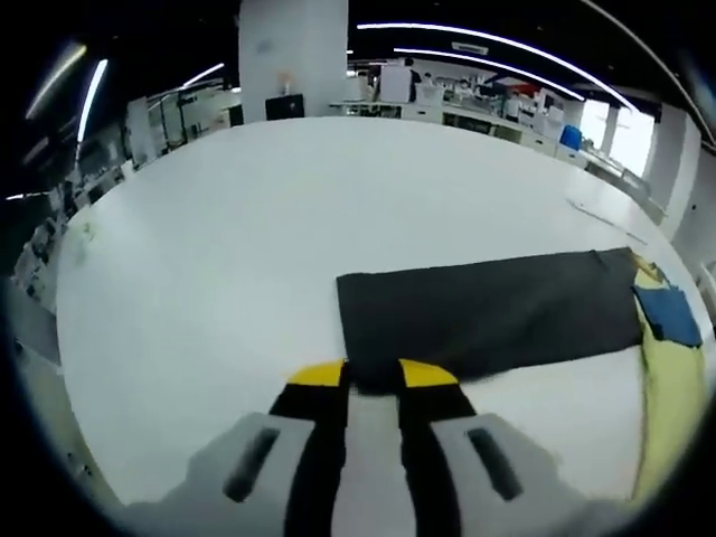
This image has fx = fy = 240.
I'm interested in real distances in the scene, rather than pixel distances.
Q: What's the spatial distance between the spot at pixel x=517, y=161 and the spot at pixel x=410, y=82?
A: Approx. 189.2 centimetres.
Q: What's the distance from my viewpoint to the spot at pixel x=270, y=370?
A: Approx. 12.0 centimetres.
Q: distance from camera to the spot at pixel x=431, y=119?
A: Approx. 185.8 centimetres.
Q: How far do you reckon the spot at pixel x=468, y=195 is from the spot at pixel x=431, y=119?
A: Approx. 205.0 centimetres.
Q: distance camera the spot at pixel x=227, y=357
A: Approx. 12.3 centimetres.
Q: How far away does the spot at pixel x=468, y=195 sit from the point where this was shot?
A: Approx. 29.9 centimetres.
